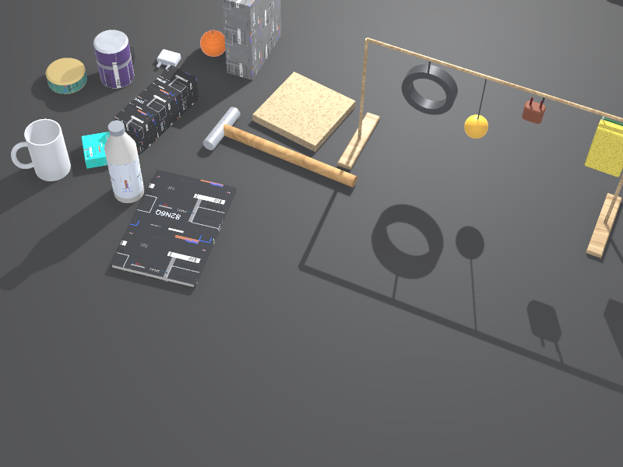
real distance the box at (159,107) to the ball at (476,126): 0.65 m
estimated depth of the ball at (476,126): 1.95 m
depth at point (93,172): 2.09 m
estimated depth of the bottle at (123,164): 1.95 m
